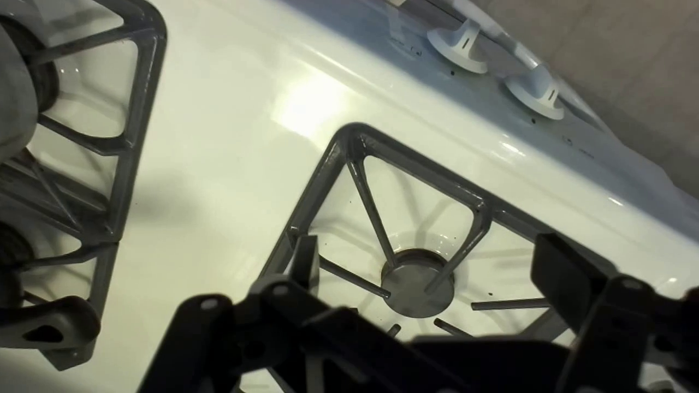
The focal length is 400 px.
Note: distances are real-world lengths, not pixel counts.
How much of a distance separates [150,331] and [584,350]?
1.603ft

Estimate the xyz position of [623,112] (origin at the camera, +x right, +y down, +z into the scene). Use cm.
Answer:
(77.7, -24.6, 114.6)

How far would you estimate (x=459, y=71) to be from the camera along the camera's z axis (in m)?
0.320

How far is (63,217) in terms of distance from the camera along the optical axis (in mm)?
390

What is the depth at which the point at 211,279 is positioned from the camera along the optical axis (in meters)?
0.408

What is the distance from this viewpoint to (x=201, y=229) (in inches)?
14.91

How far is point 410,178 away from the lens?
13.74 inches

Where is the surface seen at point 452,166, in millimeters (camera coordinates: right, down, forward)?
(77, -24, 306)

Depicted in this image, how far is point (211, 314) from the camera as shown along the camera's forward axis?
103mm

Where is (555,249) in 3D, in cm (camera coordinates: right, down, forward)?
(7.2, 1.8, 14.1)

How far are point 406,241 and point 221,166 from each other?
17.9 cm

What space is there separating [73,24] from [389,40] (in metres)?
0.257

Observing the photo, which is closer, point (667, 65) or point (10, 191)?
point (10, 191)

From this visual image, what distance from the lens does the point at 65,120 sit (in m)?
0.369

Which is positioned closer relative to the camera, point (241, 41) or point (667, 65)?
point (241, 41)

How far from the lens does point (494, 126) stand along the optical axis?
0.948ft

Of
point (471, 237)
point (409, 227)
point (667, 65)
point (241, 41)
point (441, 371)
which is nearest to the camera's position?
point (441, 371)

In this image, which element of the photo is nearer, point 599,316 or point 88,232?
point 599,316

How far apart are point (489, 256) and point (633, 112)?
106.4cm

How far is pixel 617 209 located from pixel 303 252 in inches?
10.63

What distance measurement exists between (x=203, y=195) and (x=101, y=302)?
8.27 inches

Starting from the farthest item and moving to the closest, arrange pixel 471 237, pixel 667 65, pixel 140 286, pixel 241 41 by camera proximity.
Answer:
pixel 667 65 > pixel 140 286 > pixel 471 237 > pixel 241 41

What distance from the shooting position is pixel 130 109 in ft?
1.072
